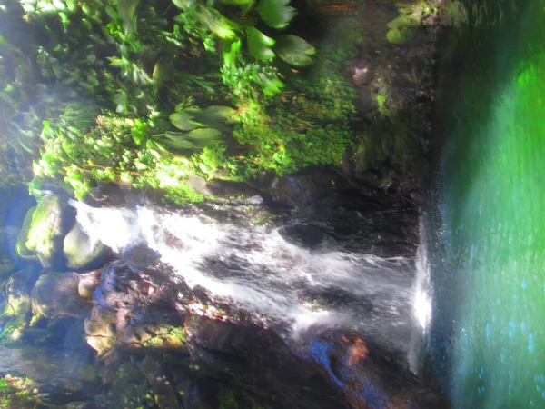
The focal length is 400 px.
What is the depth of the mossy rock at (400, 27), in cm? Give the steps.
Edges: (386, 26), (418, 26)
Actual span: about 26.1 cm
Apparent span = 418 - 386 = 32 px
Distance from the camera = focal length * actual span / apparent span = 400 * 26.1 / 32 = 326.2 cm
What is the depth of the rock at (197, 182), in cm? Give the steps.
Edges: (188, 181), (206, 181)
Actual span: about 21.3 cm
Apparent span = 206 - 188 = 18 px
Distance from the camera = focal length * actual span / apparent span = 400 * 21.3 / 18 = 473.3 cm
